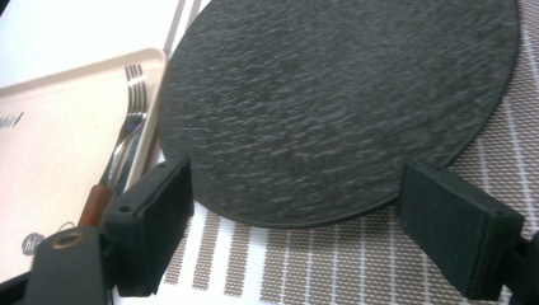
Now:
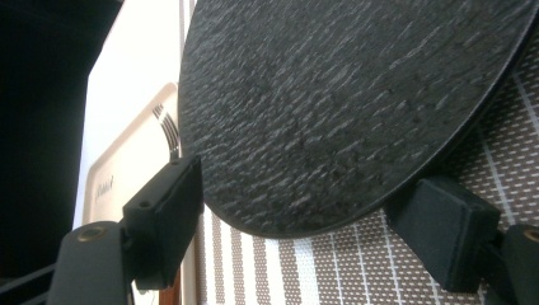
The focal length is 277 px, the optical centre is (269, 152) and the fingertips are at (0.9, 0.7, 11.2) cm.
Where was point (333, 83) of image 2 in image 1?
[329, 117]
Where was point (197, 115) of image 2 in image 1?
[184, 92]
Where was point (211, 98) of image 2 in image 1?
[203, 83]
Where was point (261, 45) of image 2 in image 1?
[270, 60]
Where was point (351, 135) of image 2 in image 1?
[335, 161]
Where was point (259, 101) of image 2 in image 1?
[255, 105]
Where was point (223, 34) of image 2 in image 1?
[234, 33]
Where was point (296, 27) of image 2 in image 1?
[309, 61]
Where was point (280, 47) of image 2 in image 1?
[288, 70]
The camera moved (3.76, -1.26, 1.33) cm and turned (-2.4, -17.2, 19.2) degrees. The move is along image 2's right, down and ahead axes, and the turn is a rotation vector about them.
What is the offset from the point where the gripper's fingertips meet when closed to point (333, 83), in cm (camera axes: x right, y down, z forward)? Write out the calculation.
Match in image 1: (329, 117)
Lens distortion: small
Corrected for the turn = (329, 117) rotated by (2.4, 17.2, -19.2) degrees = (405, 66)
Shift in x = 405 − 333 = 72 px
Pixels from centre = 405 − 269 = 136 px
Depth = (focal length × move right − pixels from centre × move ahead) / shift = (277 × 3.76 − 136 × 1.33) / 72 = (1041.52 − 180.88) / 72 = 860.64 / 72 = 12.0 cm
Right of the camera = (x − centre x) × depth / focal length = (333 − 269) × 12.0 / 277 = 2.8 cm
Down from the camera = (y − centre y) × depth / focal length = (83 − 152) × 12.0 / 277 = -3.0 cm
Offset = (right, down, depth) − fingertips = (2.8, -3.0, 12.0) − (0.9, 0.7, 11.2) = (1.9, -3.7, 0.8) cm
Would closing now pinch that exact spot? no
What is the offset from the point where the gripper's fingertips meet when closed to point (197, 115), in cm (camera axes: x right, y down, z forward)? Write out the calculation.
Match in image 1: (184, 92)
Lens distortion: small
Corrected for the turn = (184, 92) rotated by (2.4, 17.2, -19.2) degrees = (252, 100)
Shift in x = 252 − 197 = 55 px
Pixels from centre = 252 − 269 = -17 px
Depth = (focal length × move right − pixels from centre × move ahead) / shift = (277 × 3.76 − (-17) × 1.33) / 55 = (1041.52 − (-22.61)) / 55 = 1064.13 / 55 = 19.3 cm
Right of the camera = (x − centre x) × depth / focal length = (197 − 269) × 19.3 / 277 = -5.0 cm
Down from the camera = (y − centre y) × depth / focal length = (115 − 152) × 19.3 / 277 = -2.6 cm
Offset = (right, down, depth) − fingertips = (-5.0, -2.6, 19.3) − (0.9, 0.7, 11.2) = (-5.9, -3.3, 8.1) cm
Would closing now pinch that exact spot? no
